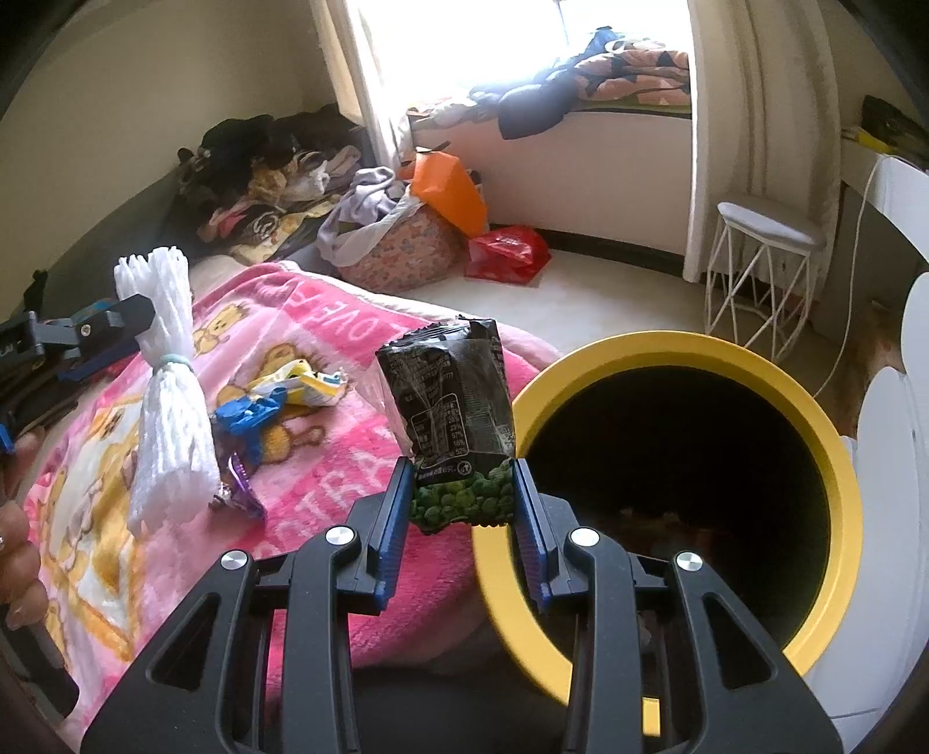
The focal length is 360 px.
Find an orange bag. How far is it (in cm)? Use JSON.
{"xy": [443, 184], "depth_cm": 131.8}
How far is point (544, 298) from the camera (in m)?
1.30
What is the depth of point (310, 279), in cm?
52.4
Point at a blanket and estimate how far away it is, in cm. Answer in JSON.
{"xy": [272, 297], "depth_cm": 56.6}
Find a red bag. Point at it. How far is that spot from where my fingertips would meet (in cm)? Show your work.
Where the fingertips would meet: pixel (465, 479), depth ≈ 12.9 cm
Red bag: pixel (508, 255), depth ≈ 139.6 cm
Ahead = object depth − fingertip depth = 139.6 − 12.9 = 126.7 cm
Right of the fingertips ≈ 18.9 cm
Down from the fingertips ≈ -55.3 cm
Total distance = √(ahead² + right² + down²) = √(126.7² + 18.9² + (-55.3)²) = 139.5 cm
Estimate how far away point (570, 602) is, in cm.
6.4
